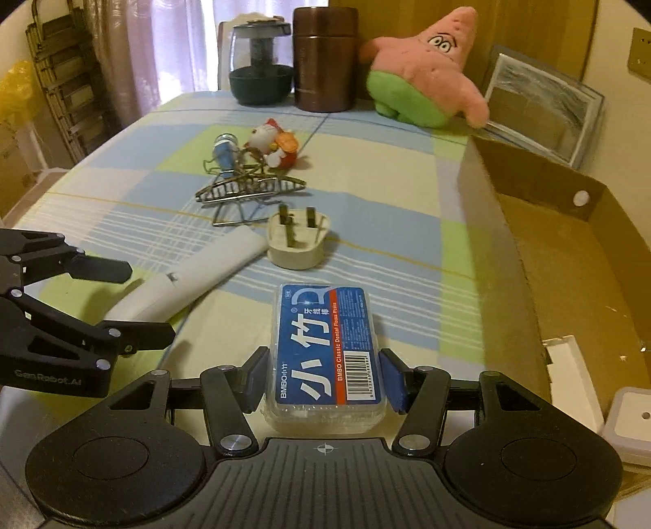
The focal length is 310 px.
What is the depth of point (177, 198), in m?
0.29
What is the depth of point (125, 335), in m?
0.14
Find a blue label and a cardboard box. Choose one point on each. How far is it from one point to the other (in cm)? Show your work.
Blue label: at (326, 334), depth ~ 13.3 cm
Cardboard box: at (501, 228), depth ~ 17.7 cm
Difference in the image plane ~ 13.1 cm
Depth difference = 17.7 - 13.3 = 4.4 cm
Total distance = sqrt(difference in the image plane**2 + depth difference**2) = sqrt(13.1**2 + 4.4**2) = 13.8 cm
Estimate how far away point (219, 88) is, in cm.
114.2
